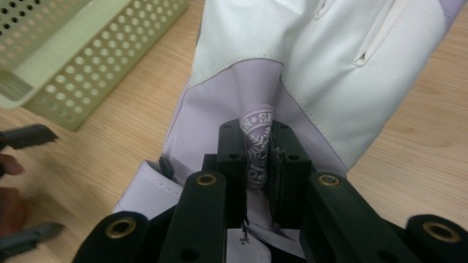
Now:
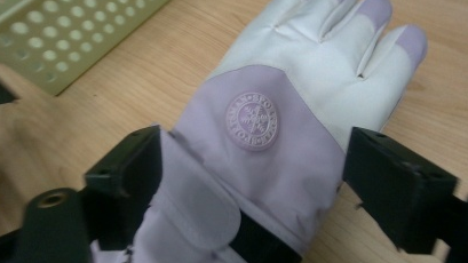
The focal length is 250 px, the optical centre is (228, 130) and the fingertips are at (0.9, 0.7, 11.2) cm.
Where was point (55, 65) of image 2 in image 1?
[73, 109]
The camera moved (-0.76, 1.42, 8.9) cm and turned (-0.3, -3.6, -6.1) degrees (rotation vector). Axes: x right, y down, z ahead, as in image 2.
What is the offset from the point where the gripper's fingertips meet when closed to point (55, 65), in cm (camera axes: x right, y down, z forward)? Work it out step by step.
Same point in image 1: (73, 109)
Lens distortion: small
With the camera's turn undone = (73, 109) rotated by (0.3, 3.6, 6.1) degrees = (97, 93)
Parallax in x = 97 − 55 = 42 px
Pixels from centre = 97 − 228 = -131 px
Depth = (focal length × move right − pixels from centre × move ahead) / parallax = (250 × (-0.76) − (-131) × 8.9) / 42 = (-190 − (-1165.9)) / 42 = 975.9 / 42 = 23.2 cm
Right of the camera ≈ -16.2 cm
Down from the camera ≈ -6.1 cm
Offset = (right, down, depth) − fingertips = (-16.2, -6.1, 23.2) − (0.9, 0.7, 11.2) = (-17.1, -6.8, 12.0) cm
Between the fingers? no
